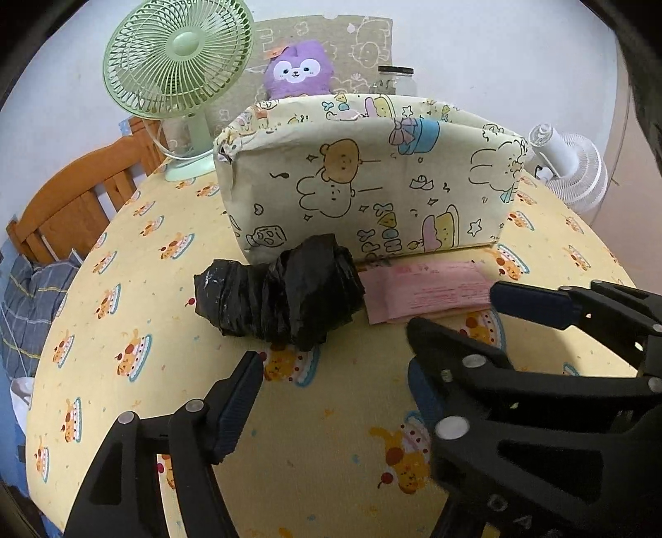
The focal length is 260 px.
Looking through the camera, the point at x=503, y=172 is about 12.7 cm away.
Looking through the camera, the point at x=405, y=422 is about 10.7 cm away.
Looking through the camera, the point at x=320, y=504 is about 8.2 cm away.
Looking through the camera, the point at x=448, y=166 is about 12.3 cm away.
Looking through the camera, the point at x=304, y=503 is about 8.3 cm away.
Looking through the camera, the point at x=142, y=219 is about 25.9 cm away.
